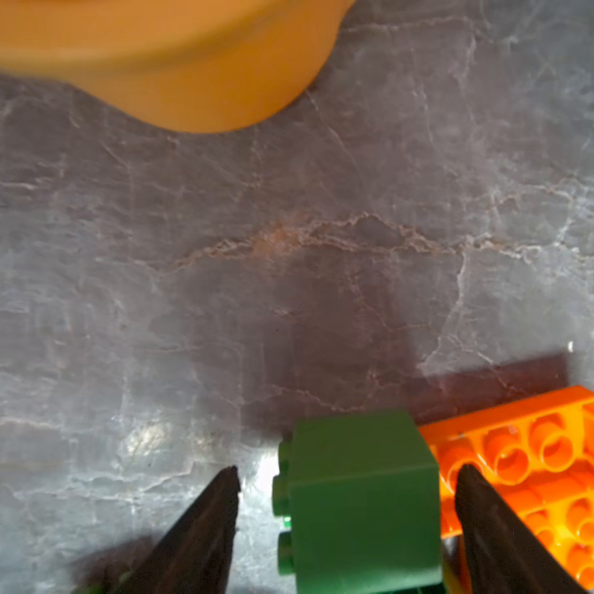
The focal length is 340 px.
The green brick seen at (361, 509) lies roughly 17 millimetres from the fingertips.
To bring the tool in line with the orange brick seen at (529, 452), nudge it right.
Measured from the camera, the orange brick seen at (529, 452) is 111 millimetres away.
